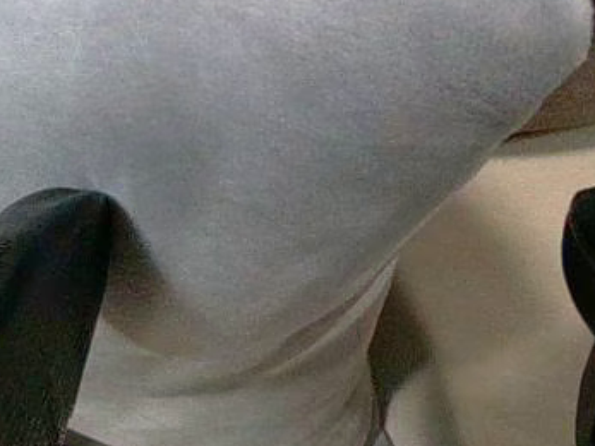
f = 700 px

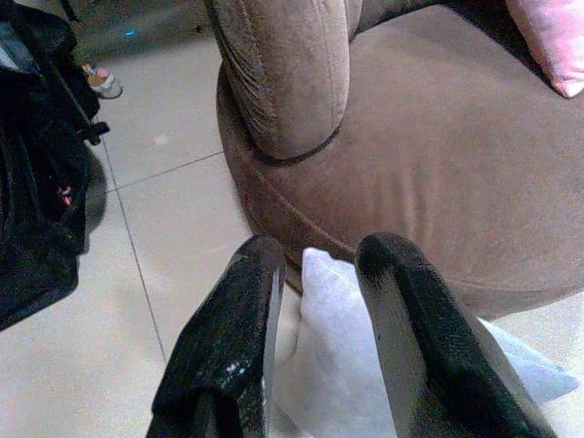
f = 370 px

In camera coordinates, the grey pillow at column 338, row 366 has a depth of 39.3 cm.
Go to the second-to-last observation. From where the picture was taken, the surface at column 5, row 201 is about 10.1 cm away.
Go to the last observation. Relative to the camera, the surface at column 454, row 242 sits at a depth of 42.1 cm.
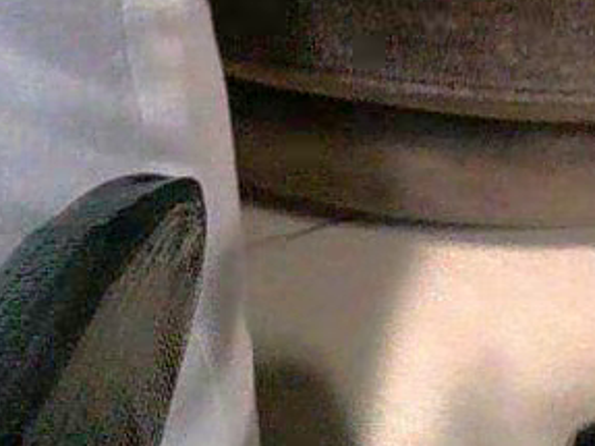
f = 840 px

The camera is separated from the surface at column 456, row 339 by 44.3 cm.
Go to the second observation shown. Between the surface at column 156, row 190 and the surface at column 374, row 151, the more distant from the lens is the surface at column 156, row 190.
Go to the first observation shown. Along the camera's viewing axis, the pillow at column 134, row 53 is 8.1 cm out.
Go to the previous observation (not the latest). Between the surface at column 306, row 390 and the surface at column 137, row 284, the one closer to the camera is the surface at column 306, row 390.
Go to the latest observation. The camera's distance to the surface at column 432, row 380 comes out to 43.9 cm.
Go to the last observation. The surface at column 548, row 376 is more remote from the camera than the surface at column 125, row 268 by 34.2 cm.
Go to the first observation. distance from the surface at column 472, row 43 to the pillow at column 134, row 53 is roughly 3.9 cm
